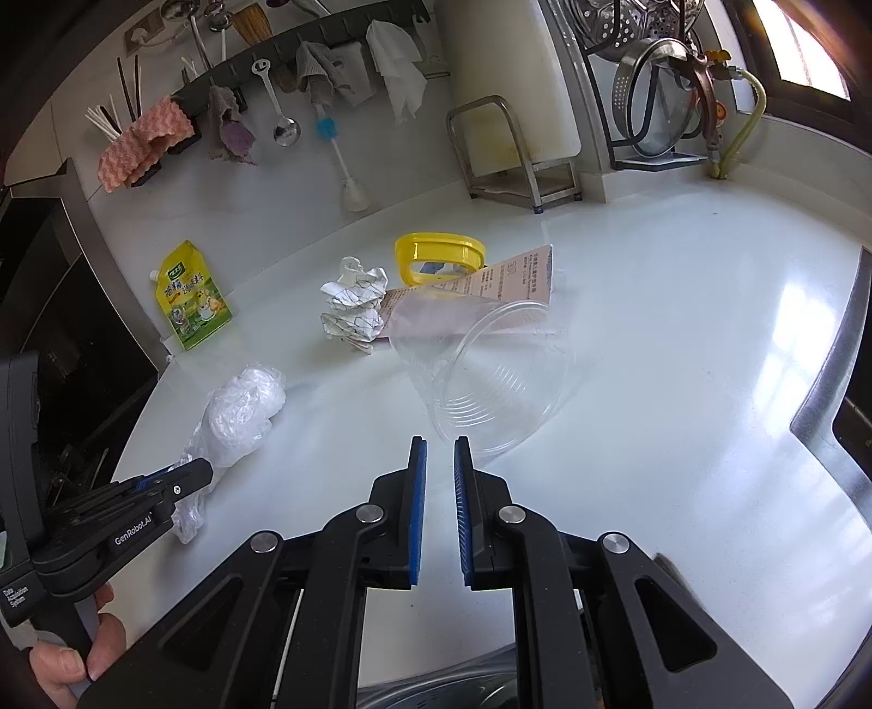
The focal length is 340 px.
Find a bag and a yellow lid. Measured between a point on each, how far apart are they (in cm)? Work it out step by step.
Bag: pixel (246, 404), depth ≈ 18.0 cm
Yellow lid: pixel (439, 257), depth ≈ 23.2 cm
Difference in the image plane ≈ 15.6 cm
Depth difference = 23.2 - 18.0 = 5.2 cm
Distance = √(difference in the image plane² + depth difference²) = √(15.6² + 5.2²) = 16.4 cm
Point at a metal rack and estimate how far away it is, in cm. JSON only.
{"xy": [518, 153], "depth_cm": 33.8}
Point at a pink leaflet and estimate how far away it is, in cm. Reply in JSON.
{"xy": [491, 278], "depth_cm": 22.2}
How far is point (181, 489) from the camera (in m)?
0.145
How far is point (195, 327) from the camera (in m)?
0.487
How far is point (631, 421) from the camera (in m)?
0.136
